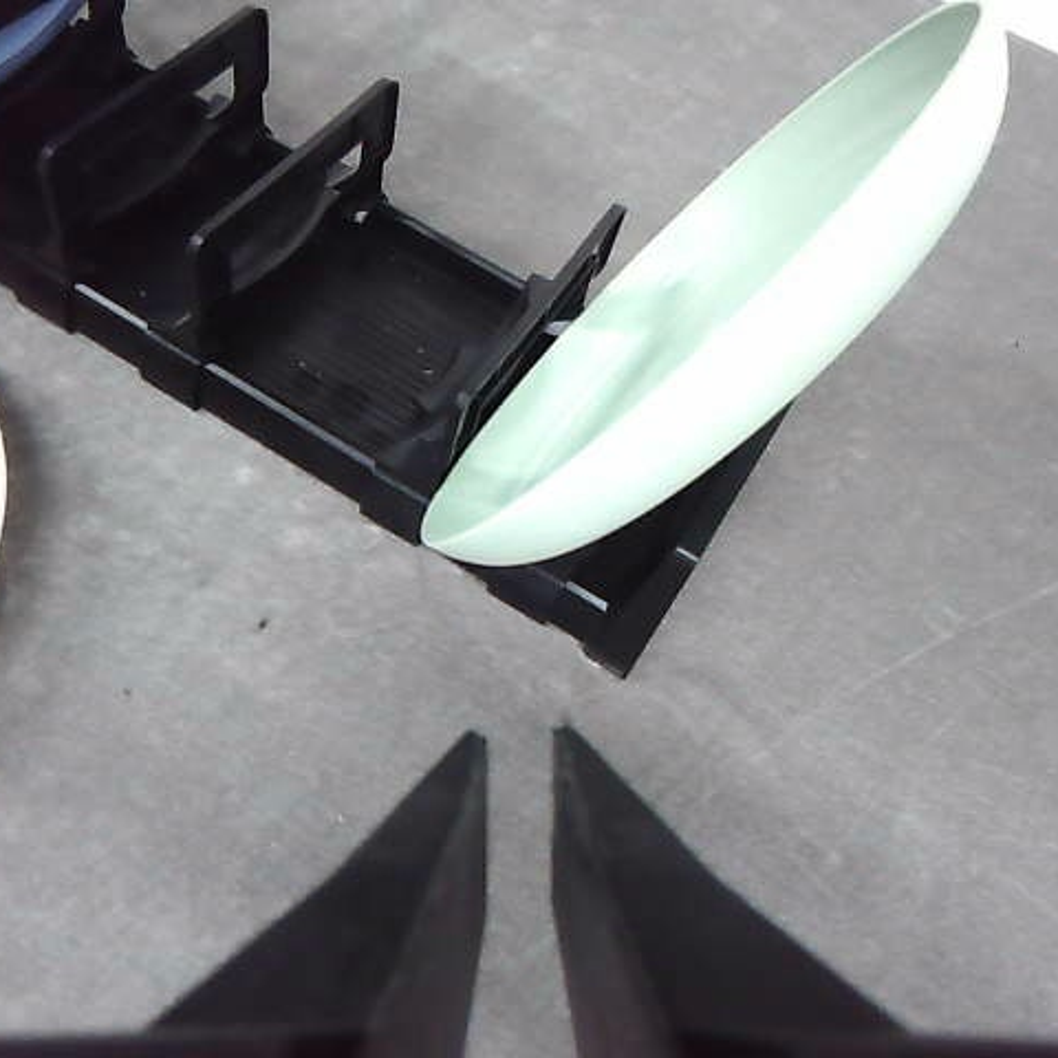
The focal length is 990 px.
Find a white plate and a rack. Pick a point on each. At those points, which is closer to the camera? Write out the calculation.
White plate: pixel (536, 486), depth ≈ 21.2 cm
Rack: pixel (247, 265), depth ≈ 34.7 cm
Depths: 21.2 < 34.7
Closer: white plate
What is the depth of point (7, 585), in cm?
30.9
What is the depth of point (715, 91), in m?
0.496
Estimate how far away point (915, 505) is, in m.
0.383
